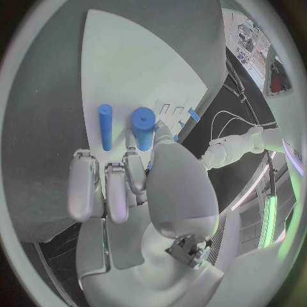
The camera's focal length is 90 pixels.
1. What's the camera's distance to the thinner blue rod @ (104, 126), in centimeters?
7.8 centimeters
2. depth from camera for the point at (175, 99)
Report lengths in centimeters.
16.0 centimeters
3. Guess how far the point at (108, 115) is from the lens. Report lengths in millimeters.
73 millimeters
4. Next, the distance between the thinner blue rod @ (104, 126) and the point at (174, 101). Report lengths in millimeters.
142 millimeters
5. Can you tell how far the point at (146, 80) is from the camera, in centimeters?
8.8 centimeters
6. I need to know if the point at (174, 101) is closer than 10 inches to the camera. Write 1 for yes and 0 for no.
1
